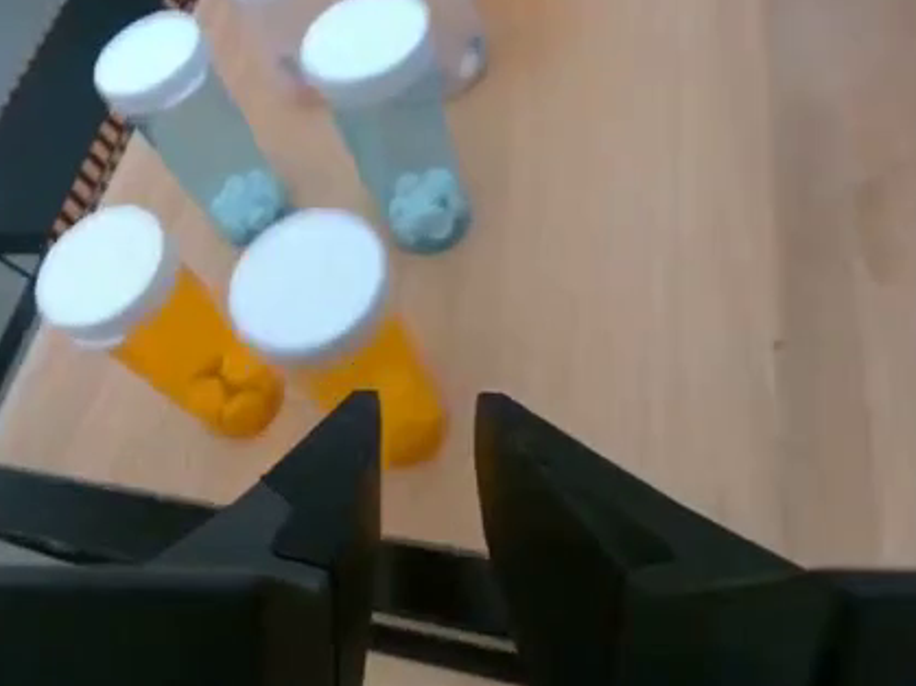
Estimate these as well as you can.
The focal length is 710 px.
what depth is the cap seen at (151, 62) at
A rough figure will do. about 15 centimeters
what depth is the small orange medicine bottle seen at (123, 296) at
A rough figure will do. about 12 centimeters
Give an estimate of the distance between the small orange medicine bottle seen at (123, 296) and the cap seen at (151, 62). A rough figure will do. about 6 centimeters
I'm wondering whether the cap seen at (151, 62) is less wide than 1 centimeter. no
